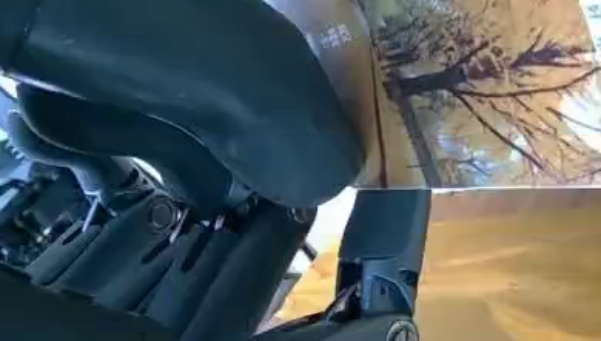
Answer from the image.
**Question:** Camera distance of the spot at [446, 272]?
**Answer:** 19.2 cm

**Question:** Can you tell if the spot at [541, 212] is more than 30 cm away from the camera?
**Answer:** no

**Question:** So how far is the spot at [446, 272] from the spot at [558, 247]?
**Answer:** 3.9 cm

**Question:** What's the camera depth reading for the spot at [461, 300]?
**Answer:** 17.5 cm

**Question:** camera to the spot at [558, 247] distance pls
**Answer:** 16.3 cm

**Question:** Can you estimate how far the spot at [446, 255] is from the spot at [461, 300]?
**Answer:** 2.6 cm

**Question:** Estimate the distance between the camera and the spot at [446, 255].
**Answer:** 20.0 cm

